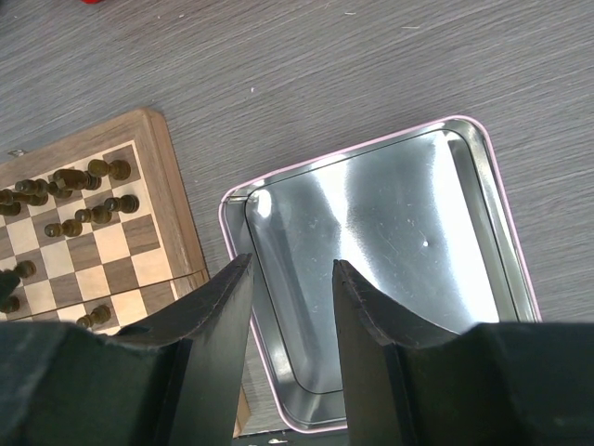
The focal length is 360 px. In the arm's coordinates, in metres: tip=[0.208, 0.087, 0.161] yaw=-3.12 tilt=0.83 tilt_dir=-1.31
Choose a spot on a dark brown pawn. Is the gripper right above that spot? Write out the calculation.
Dark brown pawn: pixel (118, 169)
Going straight down, the gripper lands at: (342, 232)
Offset right in the picture ~ -0.179 m
Offset up in the picture ~ 0.051 m
Picture right, in the arm's axes = (cos(yaw), sin(yaw)) = (cos(-3.12), sin(-3.12)) = (-1.000, -0.022)
Picture up, in the arm's axes = (-sin(yaw), cos(yaw)) = (0.022, -1.000)
Move = offset right * picture right + offset up * picture up = -0.179 * (-1.000, -0.022) + 0.051 * (0.022, -1.000) = (0.180, -0.047) m
New position = tip + move = (0.208, 0.087) + (0.180, -0.047) = (0.388, 0.040) m
Distance to move = sqrt(0.180**2 + (-0.047)**2) = 0.186 m
Lined up (within 0.02 m)? 0.186 >= 0.02, so no
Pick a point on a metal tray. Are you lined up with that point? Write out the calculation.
Metal tray: pixel (406, 204)
Going straight down, the gripper lands at: (342, 232)
Offset right in the picture ~ 0.050 m
Offset up in the picture ~ 0.023 m
Picture right, in the arm's axes = (cos(yaw), sin(yaw)) = (cos(-3.12), sin(-3.12)) = (-1.000, -0.022)
Picture up, in the arm's axes = (-sin(yaw), cos(yaw)) = (0.022, -1.000)
Move = offset right * picture right + offset up * picture up = 0.050 * (-1.000, -0.022) + 0.023 * (0.022, -1.000) = (-0.049, -0.024) m
New position = tip + move = (0.208, 0.087) + (-0.049, -0.024) = (0.159, 0.063) m
Distance to move = sqrt((-0.049)**2 + (-0.024)**2) = 0.055 m
Lined up (within 0.02 m)? 0.055 >= 0.02, so no
